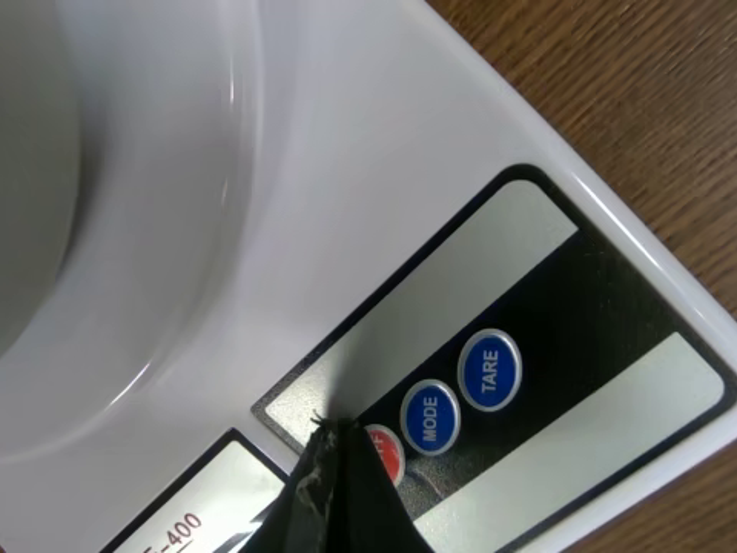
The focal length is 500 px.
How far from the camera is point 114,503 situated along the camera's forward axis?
0.354 feet

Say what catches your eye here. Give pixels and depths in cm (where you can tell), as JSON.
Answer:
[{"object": "bowl", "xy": [13, 200], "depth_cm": 7.5}, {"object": "scale", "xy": [596, 215], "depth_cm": 8.0}, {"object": "red button", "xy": [386, 450]}]

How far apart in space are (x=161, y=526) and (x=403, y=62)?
0.11 metres

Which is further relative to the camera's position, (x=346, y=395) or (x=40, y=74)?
(x=346, y=395)

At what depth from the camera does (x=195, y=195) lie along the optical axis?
0.08 metres

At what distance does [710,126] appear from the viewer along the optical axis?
0.304 ft

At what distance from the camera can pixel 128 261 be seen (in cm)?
7.8

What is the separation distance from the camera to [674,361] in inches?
3.31

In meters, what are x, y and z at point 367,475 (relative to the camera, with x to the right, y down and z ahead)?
(0.000, 0.028, 0.071)

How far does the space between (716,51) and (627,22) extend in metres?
0.02

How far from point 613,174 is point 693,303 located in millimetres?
29

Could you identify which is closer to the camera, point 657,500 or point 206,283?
point 206,283

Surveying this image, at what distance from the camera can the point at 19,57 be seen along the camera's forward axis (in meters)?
0.07

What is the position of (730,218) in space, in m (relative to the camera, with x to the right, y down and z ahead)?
(0.067, -0.011, 0.094)

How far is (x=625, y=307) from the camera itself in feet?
0.27

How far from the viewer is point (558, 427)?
3.55 inches

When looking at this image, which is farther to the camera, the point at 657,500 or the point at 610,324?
the point at 657,500

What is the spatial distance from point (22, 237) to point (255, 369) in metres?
0.04
